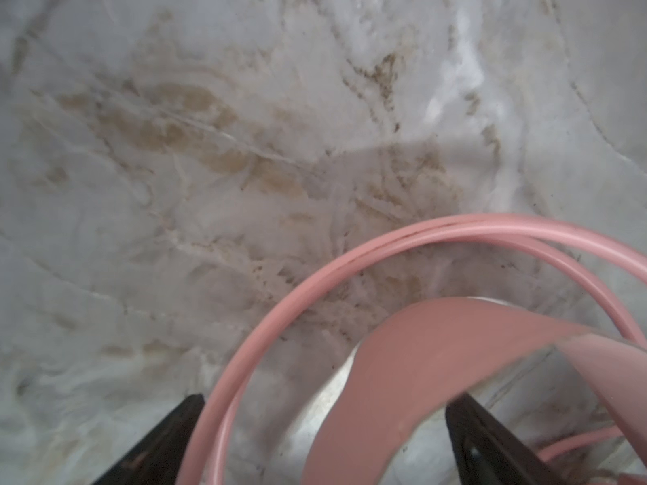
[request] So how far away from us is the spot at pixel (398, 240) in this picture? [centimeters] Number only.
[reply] 10.0
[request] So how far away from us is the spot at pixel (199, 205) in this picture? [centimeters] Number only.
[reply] 9.3
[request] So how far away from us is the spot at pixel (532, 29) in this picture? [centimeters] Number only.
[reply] 9.7
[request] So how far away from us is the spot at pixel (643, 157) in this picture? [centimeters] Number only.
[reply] 10.9
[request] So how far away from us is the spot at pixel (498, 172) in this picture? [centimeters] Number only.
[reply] 10.3
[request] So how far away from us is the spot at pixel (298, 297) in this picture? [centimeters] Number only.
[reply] 9.9
